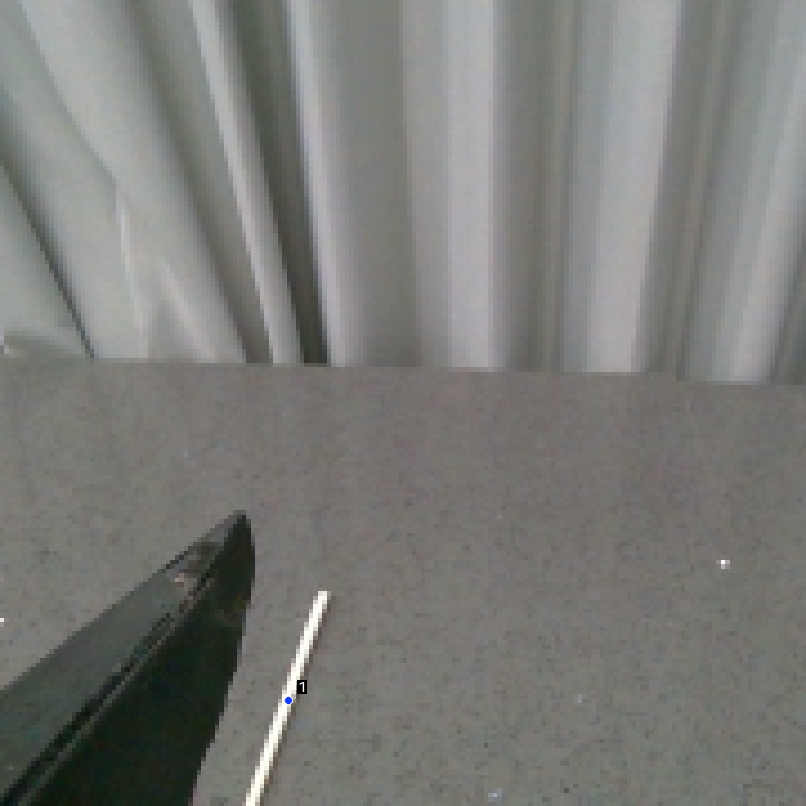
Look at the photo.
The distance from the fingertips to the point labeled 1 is 34cm.
